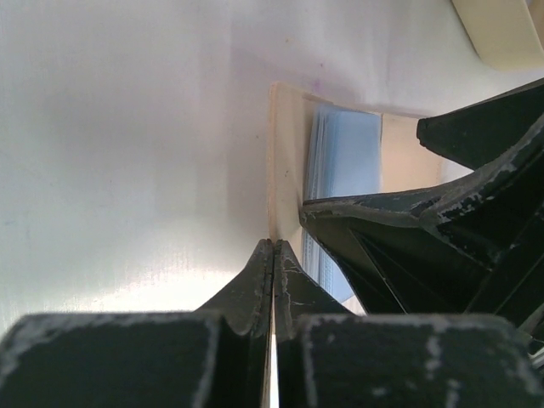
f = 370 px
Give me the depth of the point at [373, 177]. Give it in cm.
20 centimeters.
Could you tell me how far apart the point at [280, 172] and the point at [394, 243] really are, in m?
0.06 meters.
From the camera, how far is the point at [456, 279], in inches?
4 inches.
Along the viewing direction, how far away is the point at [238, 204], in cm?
18 centimeters.
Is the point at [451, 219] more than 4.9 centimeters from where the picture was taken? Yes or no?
Yes.
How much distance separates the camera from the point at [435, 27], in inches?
9 inches.
